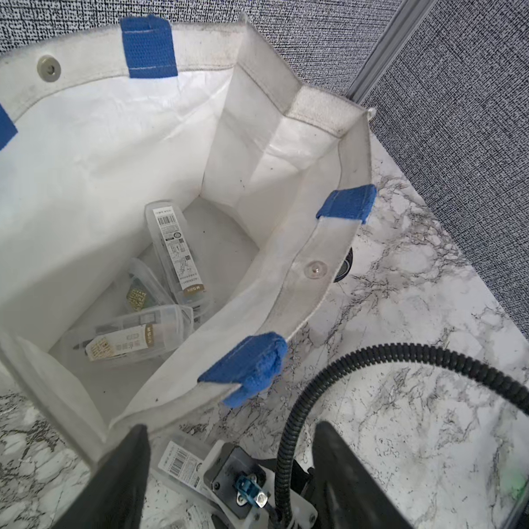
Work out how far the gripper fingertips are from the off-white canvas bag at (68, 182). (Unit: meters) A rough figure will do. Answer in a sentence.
Measured at the fingertips, my distance to the off-white canvas bag at (68, 182) is 0.24 m.
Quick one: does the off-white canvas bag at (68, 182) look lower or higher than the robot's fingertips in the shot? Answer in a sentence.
In the shot, the off-white canvas bag at (68, 182) appears higher than the robot's fingertips.
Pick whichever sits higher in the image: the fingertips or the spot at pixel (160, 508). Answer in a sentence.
The fingertips are higher in the image.
